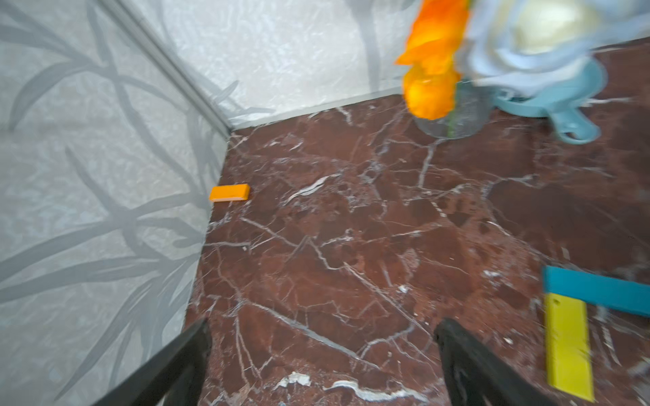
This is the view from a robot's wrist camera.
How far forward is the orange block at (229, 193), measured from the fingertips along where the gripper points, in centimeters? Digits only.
36.8
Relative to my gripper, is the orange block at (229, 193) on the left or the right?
left
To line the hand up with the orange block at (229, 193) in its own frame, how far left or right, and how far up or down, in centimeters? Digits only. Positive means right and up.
[-19.5, -11.1]
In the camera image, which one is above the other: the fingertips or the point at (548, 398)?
the fingertips
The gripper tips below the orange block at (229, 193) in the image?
yes
